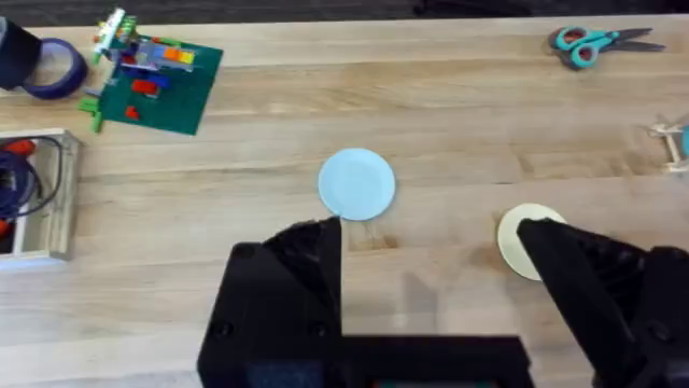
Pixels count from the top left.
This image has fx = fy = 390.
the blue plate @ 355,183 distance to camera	589 millimetres
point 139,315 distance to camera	519 millimetres
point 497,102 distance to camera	652 millimetres
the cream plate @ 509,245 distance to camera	576 millimetres
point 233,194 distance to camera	578 millimetres
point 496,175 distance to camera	611 millimetres
